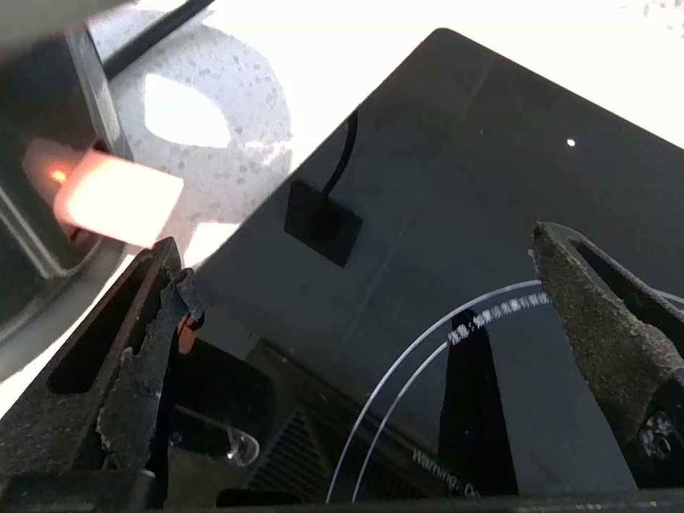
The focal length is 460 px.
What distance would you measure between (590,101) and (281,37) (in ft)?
0.47

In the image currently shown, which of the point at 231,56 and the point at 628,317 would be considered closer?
the point at 628,317

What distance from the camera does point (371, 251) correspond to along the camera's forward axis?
0.512 ft

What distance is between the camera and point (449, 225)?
0.545ft

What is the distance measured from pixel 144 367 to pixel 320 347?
0.06 metres

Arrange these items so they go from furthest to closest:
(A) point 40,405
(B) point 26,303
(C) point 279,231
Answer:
(C) point 279,231
(B) point 26,303
(A) point 40,405

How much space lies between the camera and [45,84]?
0.279 feet

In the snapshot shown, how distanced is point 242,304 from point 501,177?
112mm

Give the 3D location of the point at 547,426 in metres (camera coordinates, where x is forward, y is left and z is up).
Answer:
(0.133, -0.059, -0.049)

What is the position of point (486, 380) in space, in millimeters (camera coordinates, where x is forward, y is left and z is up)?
(138, -43, -37)

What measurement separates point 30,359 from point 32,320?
0.01 metres

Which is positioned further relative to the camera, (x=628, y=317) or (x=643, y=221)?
(x=643, y=221)

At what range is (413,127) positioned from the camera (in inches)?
7.45

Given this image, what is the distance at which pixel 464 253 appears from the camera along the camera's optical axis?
161 millimetres

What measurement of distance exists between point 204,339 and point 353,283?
0.05 meters

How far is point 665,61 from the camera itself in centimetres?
23.1

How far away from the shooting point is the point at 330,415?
4.98 inches

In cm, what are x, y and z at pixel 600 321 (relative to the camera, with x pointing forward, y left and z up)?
(8.9, -4.9, -1.3)

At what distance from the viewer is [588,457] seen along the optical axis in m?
0.13

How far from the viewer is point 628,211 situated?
0.595 ft

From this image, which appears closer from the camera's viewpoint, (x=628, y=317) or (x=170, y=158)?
(x=628, y=317)

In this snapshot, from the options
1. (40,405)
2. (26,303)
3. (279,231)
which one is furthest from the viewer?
(279,231)

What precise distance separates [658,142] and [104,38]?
0.806ft
